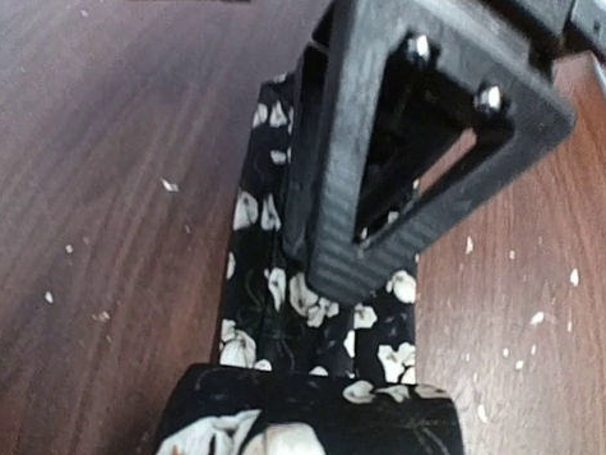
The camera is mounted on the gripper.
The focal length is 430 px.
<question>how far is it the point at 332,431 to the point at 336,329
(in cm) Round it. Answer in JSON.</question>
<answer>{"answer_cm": 7}</answer>
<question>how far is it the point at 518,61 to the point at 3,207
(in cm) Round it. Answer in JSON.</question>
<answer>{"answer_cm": 20}</answer>
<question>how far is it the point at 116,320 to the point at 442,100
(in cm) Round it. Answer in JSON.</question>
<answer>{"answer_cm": 13}</answer>
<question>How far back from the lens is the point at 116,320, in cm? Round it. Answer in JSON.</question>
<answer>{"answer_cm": 14}</answer>
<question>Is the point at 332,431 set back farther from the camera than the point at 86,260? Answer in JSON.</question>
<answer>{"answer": false}</answer>
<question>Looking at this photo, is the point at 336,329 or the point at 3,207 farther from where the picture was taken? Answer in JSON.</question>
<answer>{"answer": "point at 3,207"}</answer>
